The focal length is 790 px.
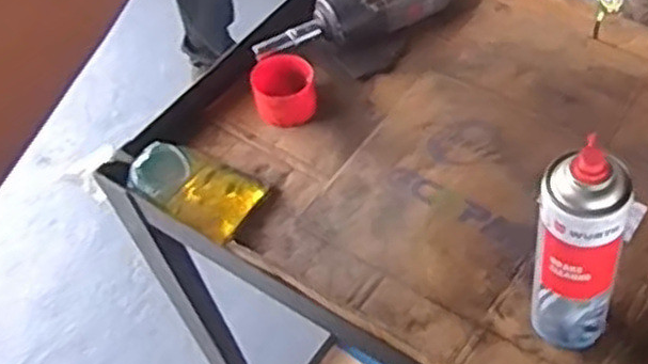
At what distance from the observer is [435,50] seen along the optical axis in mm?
908

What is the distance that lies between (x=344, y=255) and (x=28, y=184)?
1438mm

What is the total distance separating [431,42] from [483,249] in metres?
0.283

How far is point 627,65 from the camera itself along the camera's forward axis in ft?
2.760

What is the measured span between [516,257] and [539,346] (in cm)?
9.2

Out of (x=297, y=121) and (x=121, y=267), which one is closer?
(x=297, y=121)

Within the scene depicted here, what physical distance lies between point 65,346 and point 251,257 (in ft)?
3.853

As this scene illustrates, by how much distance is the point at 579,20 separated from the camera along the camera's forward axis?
2.854 feet

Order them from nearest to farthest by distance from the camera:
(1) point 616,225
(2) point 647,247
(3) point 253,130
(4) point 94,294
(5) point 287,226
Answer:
(1) point 616,225
(2) point 647,247
(5) point 287,226
(3) point 253,130
(4) point 94,294

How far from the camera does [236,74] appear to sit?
0.915 metres

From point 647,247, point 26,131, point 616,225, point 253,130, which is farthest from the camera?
point 253,130

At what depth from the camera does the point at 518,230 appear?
75.7 centimetres

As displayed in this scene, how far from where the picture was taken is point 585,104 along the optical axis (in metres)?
0.831

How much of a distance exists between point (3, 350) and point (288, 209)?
4.058ft

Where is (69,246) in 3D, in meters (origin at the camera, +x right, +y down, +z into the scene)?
(-0.555, 0.141, 1.892)

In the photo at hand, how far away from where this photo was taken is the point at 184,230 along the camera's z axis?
0.819 metres

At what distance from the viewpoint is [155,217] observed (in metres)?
0.841

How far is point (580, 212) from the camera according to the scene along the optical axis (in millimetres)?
540

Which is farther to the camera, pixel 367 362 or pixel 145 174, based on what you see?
pixel 367 362

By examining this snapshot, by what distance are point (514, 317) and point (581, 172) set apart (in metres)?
0.220

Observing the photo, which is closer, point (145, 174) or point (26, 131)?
point (26, 131)

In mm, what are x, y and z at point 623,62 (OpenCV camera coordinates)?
(334, -133, 844)

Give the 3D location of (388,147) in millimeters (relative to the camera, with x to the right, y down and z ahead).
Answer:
(70, -36, 847)
